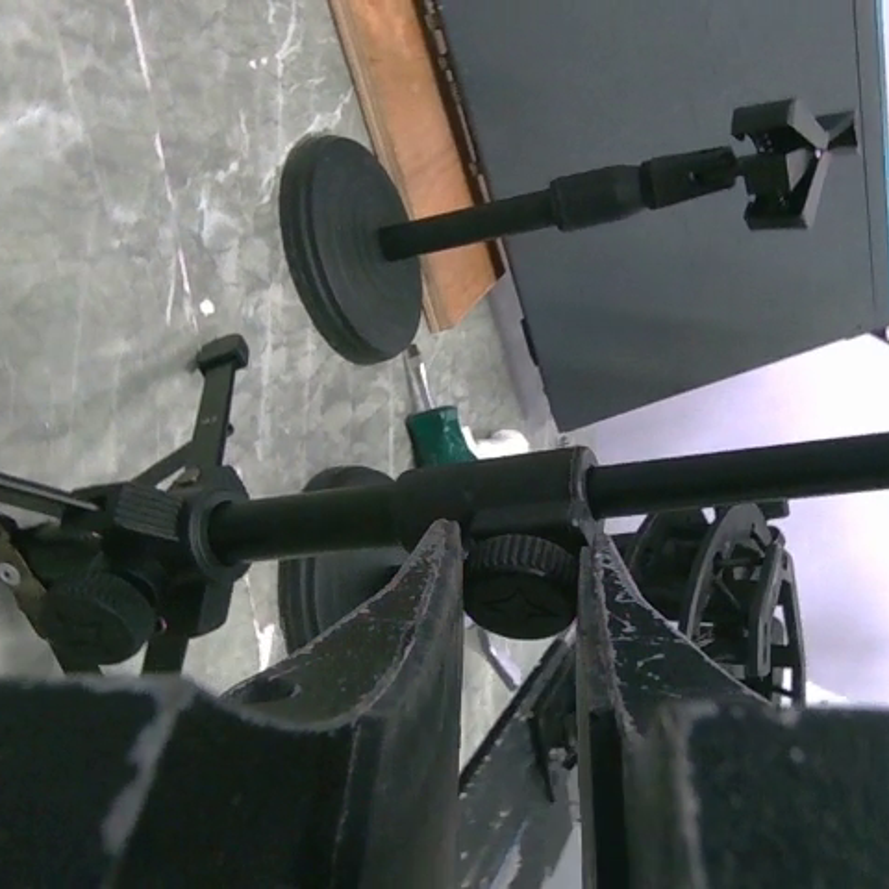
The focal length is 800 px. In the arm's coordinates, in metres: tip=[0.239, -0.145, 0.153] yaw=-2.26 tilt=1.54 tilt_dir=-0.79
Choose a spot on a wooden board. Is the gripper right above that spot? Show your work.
Wooden board: pixel (399, 78)
Spot straight below the gripper: (183, 590)
Gap right in the image ≈ 0.096 m
Gap up in the image ≈ 0.358 m
Image right, in the arm's axes = (cos(yaw), sin(yaw)) = (cos(-2.26), sin(-2.26)) = (-0.636, -0.772)
Image up, in the arm's axes = (-sin(yaw), cos(yaw)) = (0.772, -0.636)
Move = gap right * image right + gap up * image up = 0.096 * (-0.636, -0.772) + 0.358 * (0.772, -0.636) = (0.215, -0.302) m
Goal = tip + move = (0.239, -0.145) + (0.215, -0.302) = (0.454, -0.447) m
Length of the move = sqrt(0.215^2 + (-0.302)^2) = 0.371 m
Lined up (within 0.02 m)? 0.371 >= 0.02, so no
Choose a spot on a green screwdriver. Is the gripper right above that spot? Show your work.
Green screwdriver: pixel (436, 436)
Spot straight below the gripper: (183, 590)
Gap right in the image ≈ 0.192 m
Gap up in the image ≈ 0.174 m
Image right, in the arm's axes = (cos(yaw), sin(yaw)) = (cos(-2.26), sin(-2.26)) = (-0.636, -0.772)
Image up, in the arm's axes = (-sin(yaw), cos(yaw)) = (0.772, -0.636)
Move = gap right * image right + gap up * image up = 0.192 * (-0.636, -0.772) + 0.174 * (0.772, -0.636) = (0.012, -0.259) m
Goal = tip + move = (0.239, -0.145) + (0.012, -0.259) = (0.251, -0.404) m
Length of the move = sqrt(0.012^2 + (-0.259)^2) = 0.259 m
Lined up (within 0.02 m)? 0.259 >= 0.02, so no
